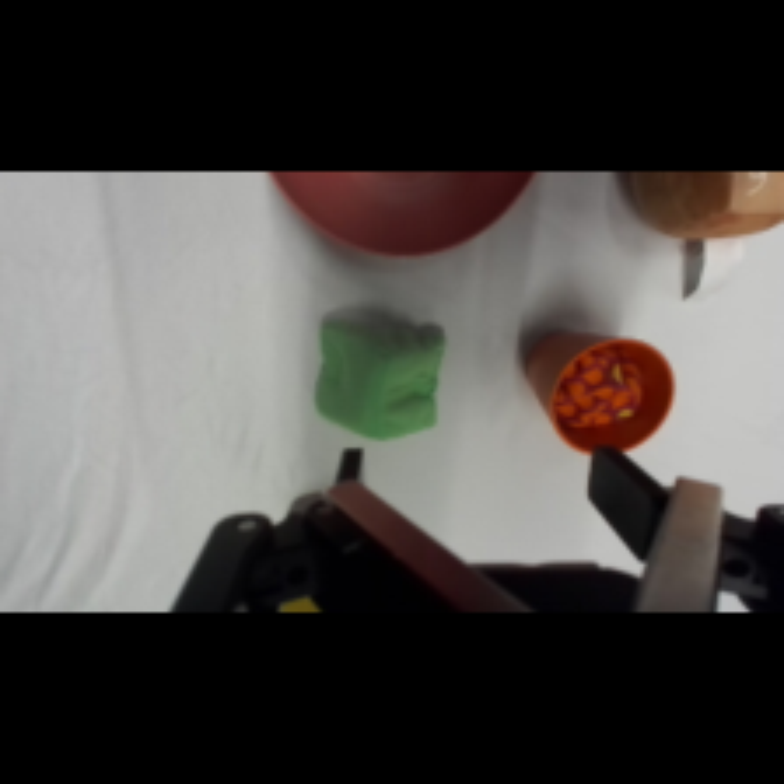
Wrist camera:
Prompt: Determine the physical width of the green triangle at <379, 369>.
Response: 9.1 cm

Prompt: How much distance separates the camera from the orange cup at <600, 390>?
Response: 28.2 cm

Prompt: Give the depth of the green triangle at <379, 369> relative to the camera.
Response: 29.7 cm

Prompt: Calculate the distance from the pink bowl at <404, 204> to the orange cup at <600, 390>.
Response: 18.2 cm

